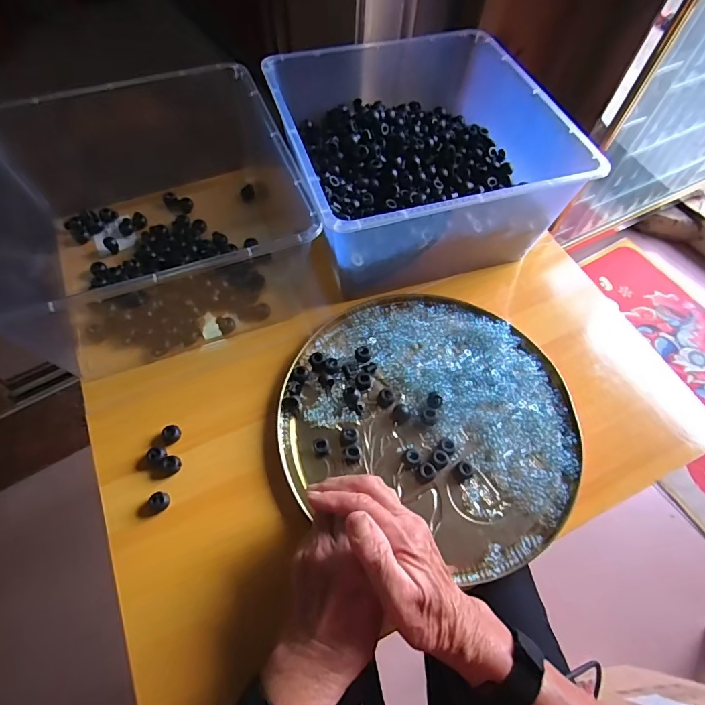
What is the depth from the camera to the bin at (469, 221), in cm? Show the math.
Edges: (321, 224), (607, 158)
Physical size parallel to the image plane ≈ 37.2 cm
Apparent size = sqrt((607 - 321)^2 + (224 - 158)^2) = 294 px
Focal length ≈ 430 px
Distance = focal length * physical size / apparent size = 430 * 37.2 / 294 = 54.4 cm
